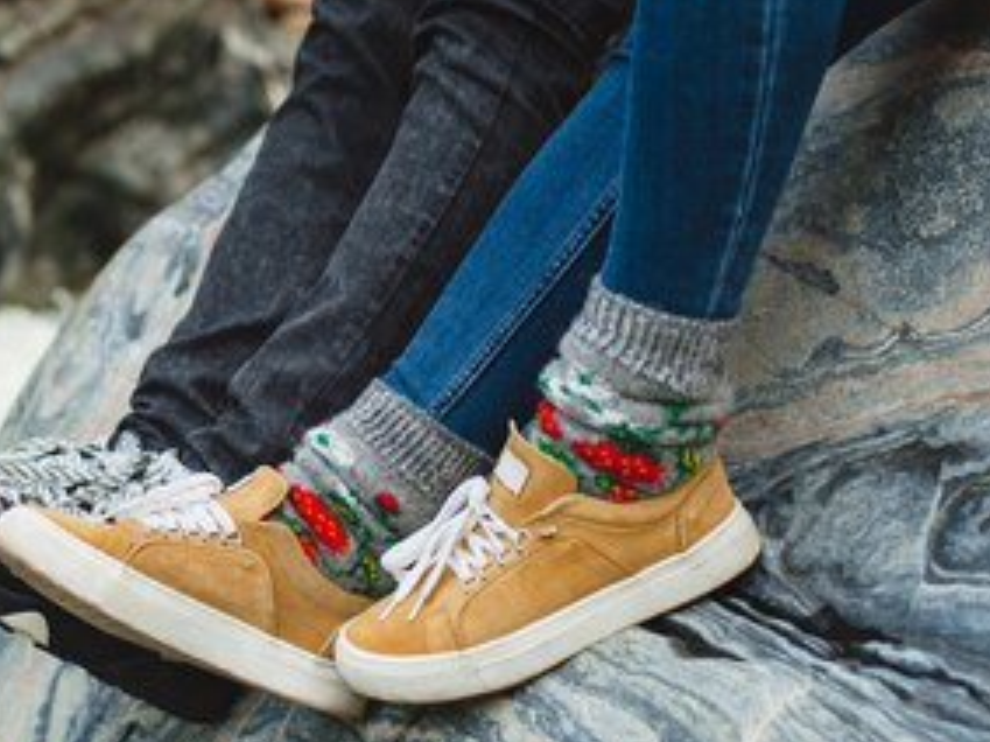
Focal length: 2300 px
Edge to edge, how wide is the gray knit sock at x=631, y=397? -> About 10 centimeters.
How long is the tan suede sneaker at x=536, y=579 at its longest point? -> About 25 centimeters.
